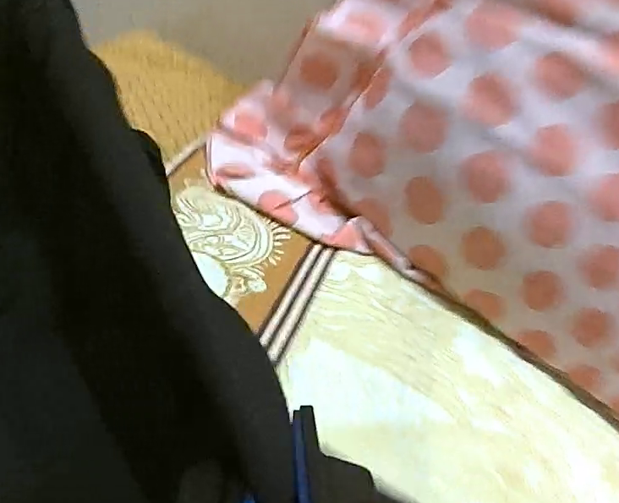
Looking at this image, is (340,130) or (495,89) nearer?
(495,89)

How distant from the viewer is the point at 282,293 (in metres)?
0.28

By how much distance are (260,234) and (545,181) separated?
167 millimetres

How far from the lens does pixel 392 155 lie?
1.004 ft

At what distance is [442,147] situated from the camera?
28.8 cm

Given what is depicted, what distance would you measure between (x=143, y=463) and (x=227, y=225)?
6.64 inches

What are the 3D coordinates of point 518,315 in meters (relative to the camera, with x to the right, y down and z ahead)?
(0.135, 0.039, 0.315)

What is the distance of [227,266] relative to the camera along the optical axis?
0.27 metres

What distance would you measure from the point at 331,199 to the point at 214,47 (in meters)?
0.21

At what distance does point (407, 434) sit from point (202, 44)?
382 mm

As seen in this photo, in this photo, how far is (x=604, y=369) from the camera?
0.31m

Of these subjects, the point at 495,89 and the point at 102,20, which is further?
the point at 102,20

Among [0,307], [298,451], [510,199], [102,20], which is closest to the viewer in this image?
[298,451]

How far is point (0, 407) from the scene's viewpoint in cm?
14.3

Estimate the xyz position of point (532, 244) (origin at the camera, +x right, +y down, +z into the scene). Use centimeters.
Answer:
(13.3, -0.6, 29.1)

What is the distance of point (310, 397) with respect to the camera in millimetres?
239

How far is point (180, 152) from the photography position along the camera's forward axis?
32.2cm

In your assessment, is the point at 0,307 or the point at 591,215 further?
the point at 591,215

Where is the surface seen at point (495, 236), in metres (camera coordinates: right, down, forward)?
(0.111, -0.010, 0.297)

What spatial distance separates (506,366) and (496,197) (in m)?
0.11

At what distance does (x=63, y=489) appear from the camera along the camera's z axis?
0.13 m

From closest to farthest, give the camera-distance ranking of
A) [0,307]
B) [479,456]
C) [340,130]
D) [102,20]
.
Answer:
[0,307], [479,456], [340,130], [102,20]

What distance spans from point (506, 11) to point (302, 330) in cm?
21.3
